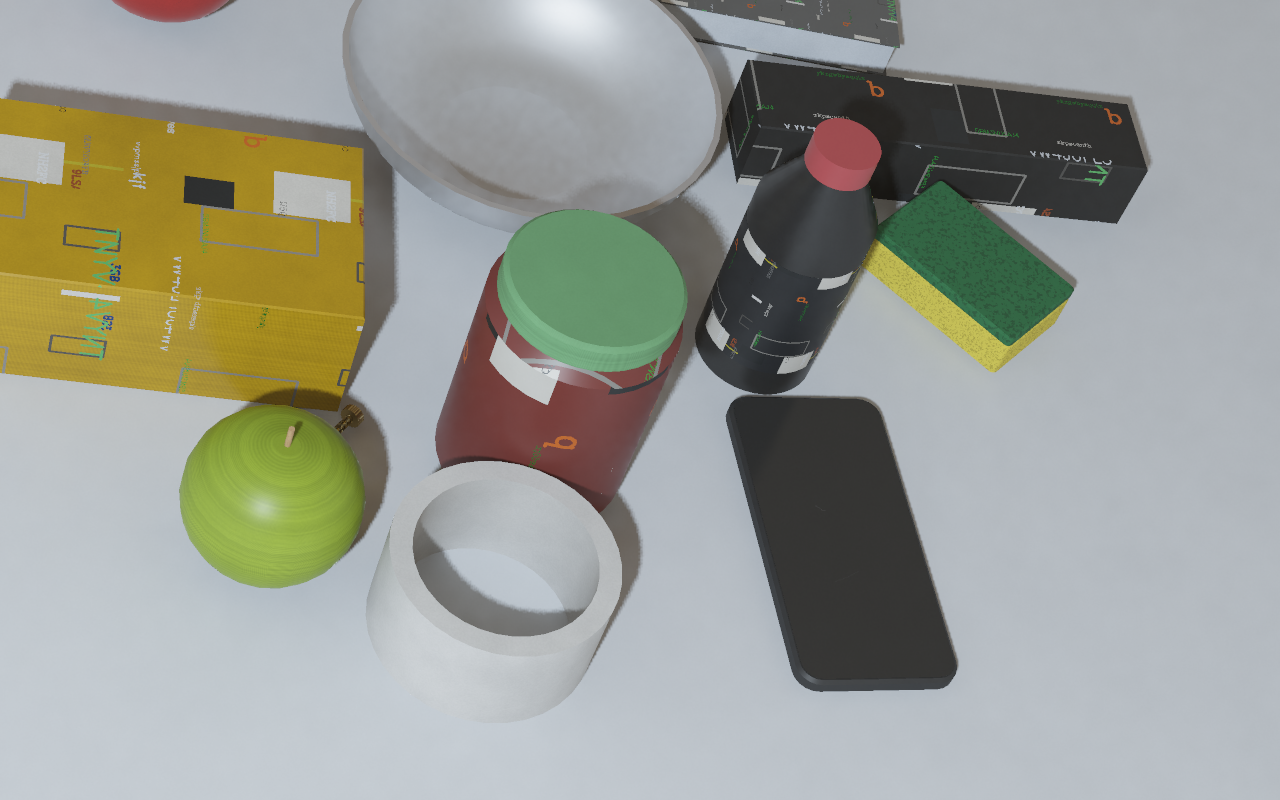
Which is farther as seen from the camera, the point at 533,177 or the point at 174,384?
the point at 533,177

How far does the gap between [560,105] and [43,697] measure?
41.9 cm

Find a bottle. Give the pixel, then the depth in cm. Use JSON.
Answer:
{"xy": [792, 262], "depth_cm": 119.9}

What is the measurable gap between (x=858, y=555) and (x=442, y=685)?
8.22 inches

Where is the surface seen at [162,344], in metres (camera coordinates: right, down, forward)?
(-0.196, -0.023, 1.149)

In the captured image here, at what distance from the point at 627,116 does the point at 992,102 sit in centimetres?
18.2

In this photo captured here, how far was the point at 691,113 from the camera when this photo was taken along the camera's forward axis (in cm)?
132.0

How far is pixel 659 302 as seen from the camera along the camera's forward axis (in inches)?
43.88

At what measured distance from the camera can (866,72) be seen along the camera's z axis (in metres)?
1.42

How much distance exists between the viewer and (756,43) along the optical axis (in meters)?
1.41

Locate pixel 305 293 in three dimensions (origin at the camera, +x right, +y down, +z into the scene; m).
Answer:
(-0.137, -0.044, 1.145)

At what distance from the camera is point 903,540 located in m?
1.22

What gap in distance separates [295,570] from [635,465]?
18.6 centimetres

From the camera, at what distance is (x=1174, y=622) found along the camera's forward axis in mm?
1245

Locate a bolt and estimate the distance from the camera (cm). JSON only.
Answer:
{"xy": [350, 418], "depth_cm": 118.3}

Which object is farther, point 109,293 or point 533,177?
point 533,177

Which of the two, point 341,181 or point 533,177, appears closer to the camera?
point 341,181

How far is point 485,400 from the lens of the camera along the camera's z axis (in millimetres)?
1132

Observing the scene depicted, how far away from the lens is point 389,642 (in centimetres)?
110.6
